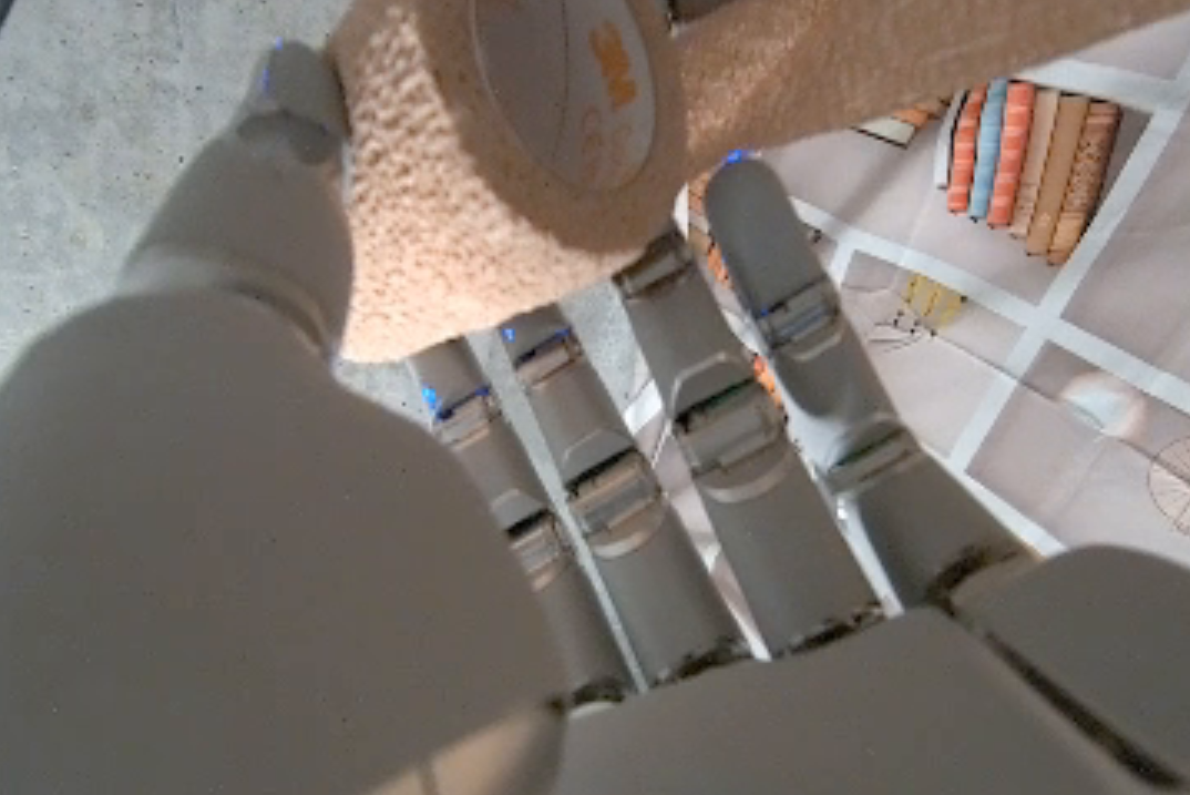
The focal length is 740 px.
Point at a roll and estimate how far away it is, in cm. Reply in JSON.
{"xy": [503, 58], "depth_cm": 9.9}
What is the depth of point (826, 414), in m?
0.114
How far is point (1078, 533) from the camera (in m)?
0.583
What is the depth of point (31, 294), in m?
0.662
